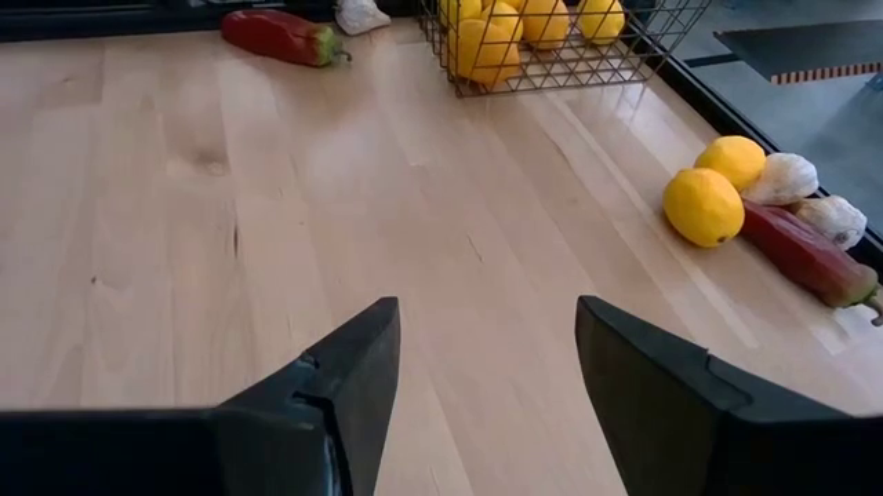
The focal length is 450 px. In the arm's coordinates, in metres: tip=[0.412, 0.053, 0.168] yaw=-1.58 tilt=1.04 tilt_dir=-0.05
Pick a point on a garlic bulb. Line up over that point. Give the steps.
Garlic bulb: pixel (829, 214)
Where the gripper would land: (433, 476)
Gap right in the picture ≈ 0.315 m
Gap up in the picture ≈ 0.193 m
Picture right, in the arm's axes = (cos(yaw), sin(yaw)) = (cos(-1.58), sin(-1.58)) = (-0.009, -1.000)
Picture up, in the arm's axes = (-sin(yaw), cos(yaw)) = (1.000, -0.009)
Move = gap right × picture right + gap up × picture up = 0.315 × (-0.009, -1.000) + 0.193 × (1.000, -0.009) = (0.190, -0.317) m
Goal = tip + move = (0.412, 0.053) + (0.190, -0.317) = (0.602, -0.264) m
Distance to move = √(0.190² + (-0.317)²) = 0.370 m
Lined up to begin with (within 0.02 m)? 0.370 ≥ 0.02, so no
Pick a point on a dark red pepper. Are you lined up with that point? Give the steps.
Dark red pepper: pixel (268, 32)
Where the gripper would land: (433, 476)
Gap right in the picture ≈ -0.172 m
Gap up in the picture ≈ 0.380 m
Picture right, in the arm's axes = (cos(yaw), sin(yaw)) = (cos(-1.58), sin(-1.58)) = (-0.009, -1.000)
Picture up, in the arm's axes = (-sin(yaw), cos(yaw)) = (1.000, -0.009)
Move = gap right × picture right + gap up × picture up = -0.172 × (-0.009, -1.000) + 0.380 × (1.000, -0.009) = (0.382, 0.169) m
Goal = tip + move = (0.412, 0.053) + (0.382, 0.169) = (0.794, 0.222) m
Distance to move = √(0.382² + 0.169²) = 0.418 m
Lined up (within 0.02 m)? 0.418 ≥ 0.02, so no
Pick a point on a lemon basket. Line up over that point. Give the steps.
Lemon basket: pixel (513, 46)
Where the gripper would land: (433, 476)
Gap right in the picture ≈ 0.066 m
Gap up in the picture ≈ 0.361 m
Picture right, in the arm's axes = (cos(yaw), sin(yaw)) = (cos(-1.58), sin(-1.58)) = (-0.009, -1.000)
Picture up, in the arm's axes = (-sin(yaw), cos(yaw)) = (1.000, -0.009)
Move = gap right × picture right + gap up × picture up = 0.066 × (-0.009, -1.000) + 0.361 × (1.000, -0.009) = (0.360, -0.069) m
Goal = tip + move = (0.412, 0.053) + (0.360, -0.069) = (0.772, -0.016) m
Distance to move = √(0.360² + (-0.069)²) = 0.367 m
Lined up to begin with (within 0.02 m)? 0.367 ≥ 0.02, so no
